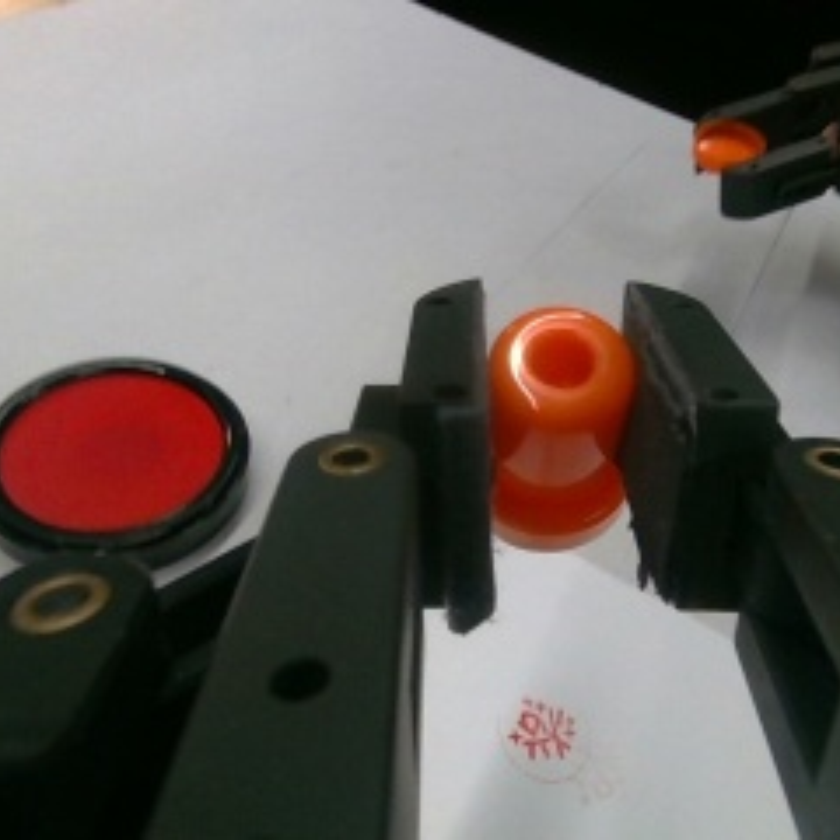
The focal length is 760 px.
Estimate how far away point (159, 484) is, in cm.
19.8
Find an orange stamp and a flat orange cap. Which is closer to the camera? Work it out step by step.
Orange stamp: at (558, 425), depth ≈ 9.2 cm
Flat orange cap: at (726, 141), depth ≈ 29.2 cm
Compare the depths: 9.2 < 29.2
Closer: orange stamp
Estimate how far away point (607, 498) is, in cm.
10.1
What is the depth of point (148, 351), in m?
0.245
